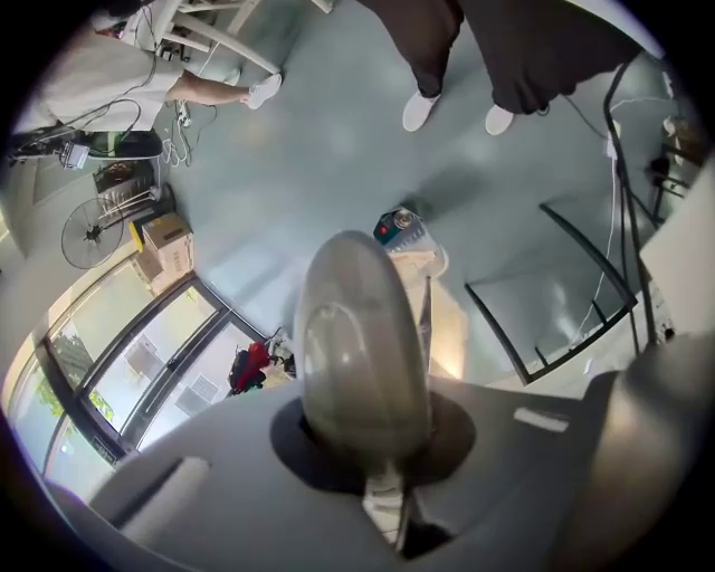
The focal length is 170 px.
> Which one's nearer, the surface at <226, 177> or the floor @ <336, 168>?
the floor @ <336, 168>
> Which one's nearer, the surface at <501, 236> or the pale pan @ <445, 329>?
the surface at <501, 236>
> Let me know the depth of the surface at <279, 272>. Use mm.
around 1379 mm
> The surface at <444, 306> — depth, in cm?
around 116.6 cm
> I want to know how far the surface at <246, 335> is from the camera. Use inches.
around 82.8 in
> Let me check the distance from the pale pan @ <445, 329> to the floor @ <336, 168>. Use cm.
around 140.1 cm
